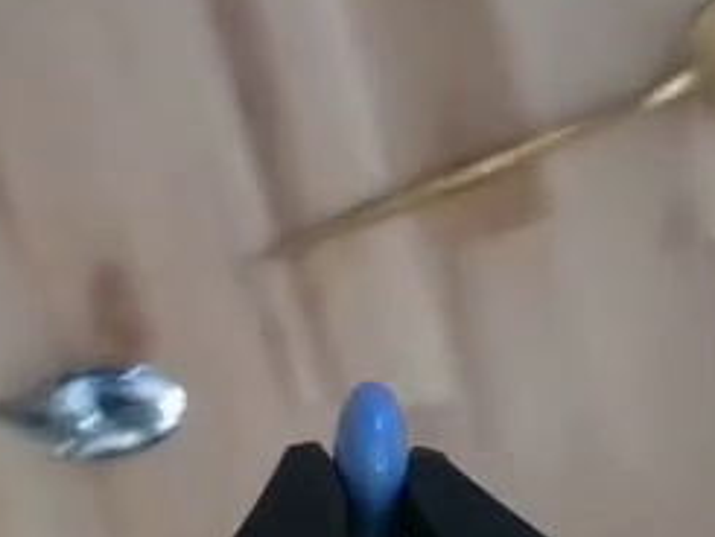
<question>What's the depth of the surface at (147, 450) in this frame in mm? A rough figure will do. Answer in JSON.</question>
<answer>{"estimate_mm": 338}</answer>
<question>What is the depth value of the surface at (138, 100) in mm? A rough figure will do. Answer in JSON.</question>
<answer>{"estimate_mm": 316}</answer>
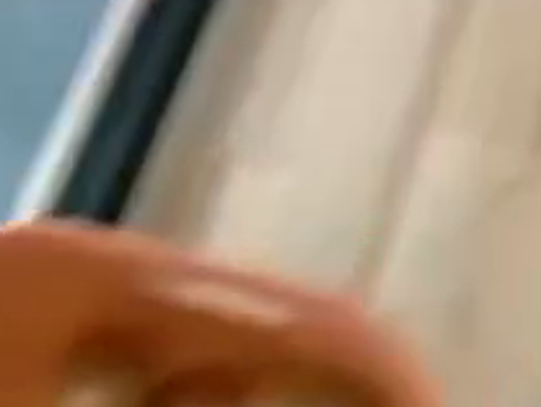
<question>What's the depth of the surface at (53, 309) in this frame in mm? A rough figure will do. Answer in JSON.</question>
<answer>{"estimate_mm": 251}</answer>
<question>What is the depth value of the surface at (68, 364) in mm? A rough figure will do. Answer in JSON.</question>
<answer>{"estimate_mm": 265}</answer>
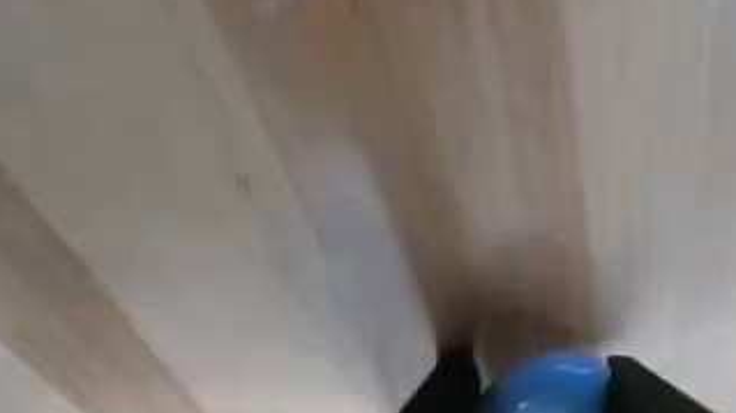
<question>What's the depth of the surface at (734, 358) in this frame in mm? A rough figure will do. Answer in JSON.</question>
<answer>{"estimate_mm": 111}</answer>
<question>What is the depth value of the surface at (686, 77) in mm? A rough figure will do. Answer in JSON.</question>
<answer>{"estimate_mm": 72}</answer>
